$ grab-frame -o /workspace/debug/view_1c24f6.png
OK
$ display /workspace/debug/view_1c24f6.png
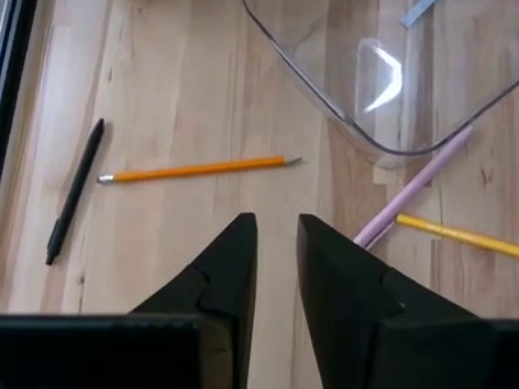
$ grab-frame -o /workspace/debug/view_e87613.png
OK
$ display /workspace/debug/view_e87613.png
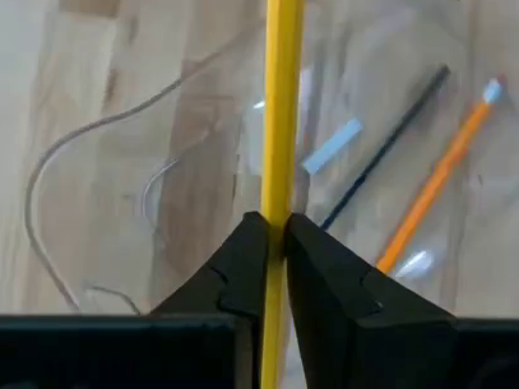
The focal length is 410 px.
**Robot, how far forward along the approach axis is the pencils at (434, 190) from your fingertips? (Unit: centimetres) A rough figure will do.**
14 centimeters

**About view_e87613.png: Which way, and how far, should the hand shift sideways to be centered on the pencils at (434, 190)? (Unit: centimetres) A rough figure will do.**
right by 11 centimeters

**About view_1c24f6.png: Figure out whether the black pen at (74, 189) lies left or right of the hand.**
left

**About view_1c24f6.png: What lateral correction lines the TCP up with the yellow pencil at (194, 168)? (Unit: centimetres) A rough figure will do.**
left by 6 centimeters

